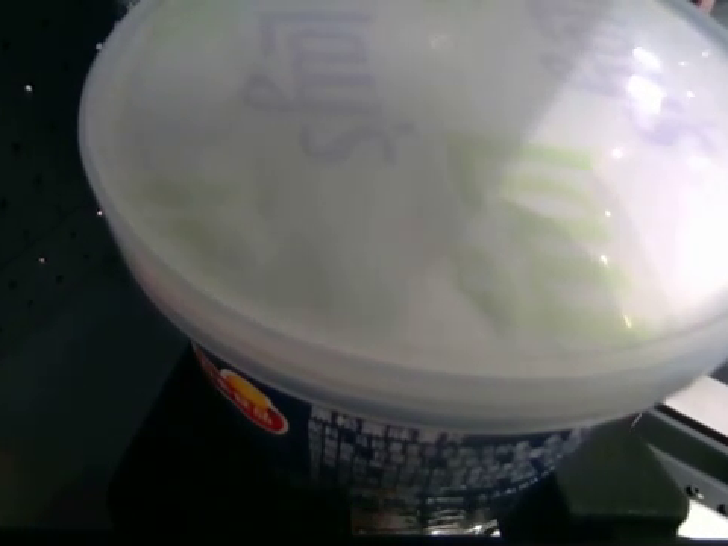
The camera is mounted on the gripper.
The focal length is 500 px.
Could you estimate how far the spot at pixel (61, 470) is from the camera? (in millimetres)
269 millimetres
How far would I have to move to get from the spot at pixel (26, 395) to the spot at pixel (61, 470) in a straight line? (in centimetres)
5.4 centimetres
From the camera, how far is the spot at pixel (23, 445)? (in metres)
0.272 metres
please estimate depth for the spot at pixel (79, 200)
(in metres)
0.313 metres
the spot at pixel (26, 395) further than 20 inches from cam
No
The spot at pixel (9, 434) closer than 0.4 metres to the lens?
Yes
